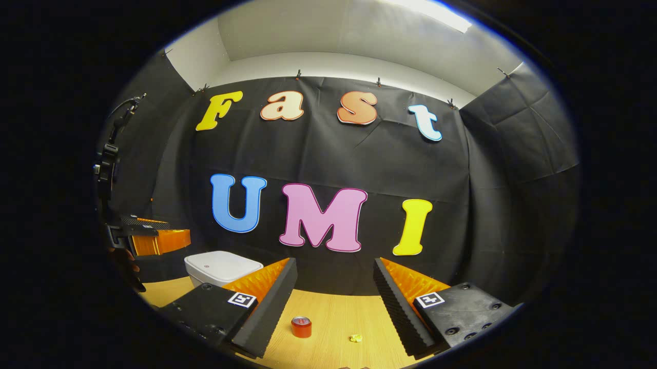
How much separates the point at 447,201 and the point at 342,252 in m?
0.576

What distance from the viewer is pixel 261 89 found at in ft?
2.472

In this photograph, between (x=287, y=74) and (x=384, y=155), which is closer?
(x=384, y=155)

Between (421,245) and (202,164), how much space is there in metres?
1.174

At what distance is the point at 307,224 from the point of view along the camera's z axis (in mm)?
663

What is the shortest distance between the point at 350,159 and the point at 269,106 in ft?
1.791

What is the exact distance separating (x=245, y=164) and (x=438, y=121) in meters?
1.075

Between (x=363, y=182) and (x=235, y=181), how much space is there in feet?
1.901

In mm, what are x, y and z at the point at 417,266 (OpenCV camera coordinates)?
(418, 422, 625)

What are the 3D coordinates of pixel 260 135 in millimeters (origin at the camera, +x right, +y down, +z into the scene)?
(-342, -298, 726)

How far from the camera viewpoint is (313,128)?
708 millimetres

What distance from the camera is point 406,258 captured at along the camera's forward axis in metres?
0.631

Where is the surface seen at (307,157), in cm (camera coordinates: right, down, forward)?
(-9.7, -15.5, 69.4)

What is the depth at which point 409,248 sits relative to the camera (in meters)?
0.632

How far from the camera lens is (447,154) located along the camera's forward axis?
0.692m

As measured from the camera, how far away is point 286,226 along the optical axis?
0.677m

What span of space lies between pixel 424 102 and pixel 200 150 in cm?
133.7

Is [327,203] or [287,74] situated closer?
[327,203]

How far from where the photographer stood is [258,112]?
0.728 meters

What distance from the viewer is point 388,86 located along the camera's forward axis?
0.768m
